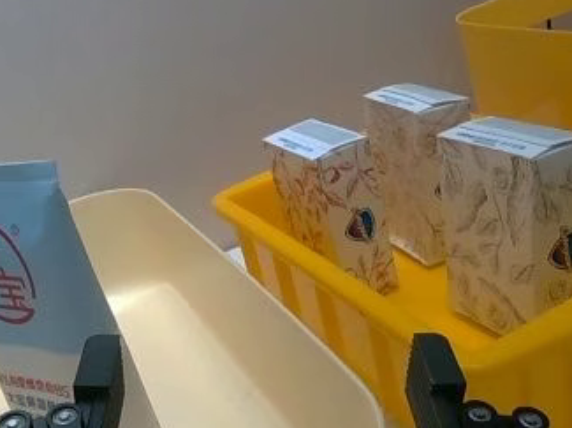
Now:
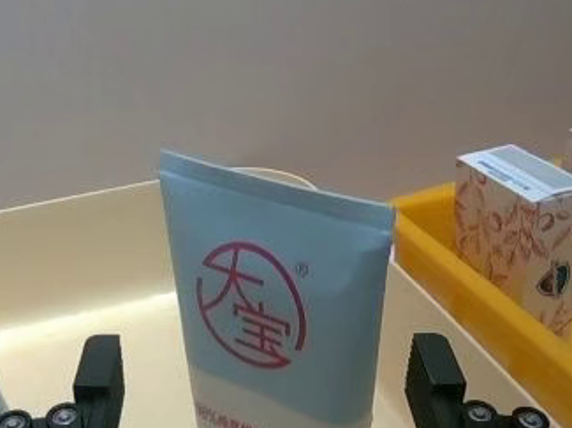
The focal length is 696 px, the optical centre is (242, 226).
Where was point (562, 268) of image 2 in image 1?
[364, 214]
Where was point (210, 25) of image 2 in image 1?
[33, 74]
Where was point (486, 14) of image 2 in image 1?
[287, 15]
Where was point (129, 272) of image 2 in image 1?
out of view
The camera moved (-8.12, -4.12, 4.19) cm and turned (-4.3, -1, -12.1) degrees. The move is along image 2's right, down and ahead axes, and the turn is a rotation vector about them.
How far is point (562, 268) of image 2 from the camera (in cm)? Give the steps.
In image 1: (364, 214)
Lens distortion: small
With the camera's turn undone = (364, 214) rotated by (4.3, 1, 12.1) degrees = (382, 189)
Parallax in x = 382 - 562 = -180 px
Pixels from centre = 382 - 242 = 140 px
Depth = (focal length * move right - pixels from centre * move ahead) / parallax = (696 * (-8.12) - 140 * 4.19) / (-180) = (-5651.52 - 586.6) / (-180) = -6238.12 / (-180) = 34.7 cm
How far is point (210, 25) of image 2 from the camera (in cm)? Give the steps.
In image 1: (33, 74)
Lens distortion: small
With the camera's turn undone = (33, 74) rotated by (4.3, 1, 12.1) degrees = (84, -21)
Parallax in x = 84 - 210 = -126 px
Pixels from centre = 84 - 242 = -158 px
Depth = (focal length * move right - pixels from centre * move ahead) / parallax = (696 * (-8.12) - (-158) * 4.19) / (-126) = (-5651.52 - (-662.02)) / (-126) = -4989.5 / (-126) = 39.6 cm
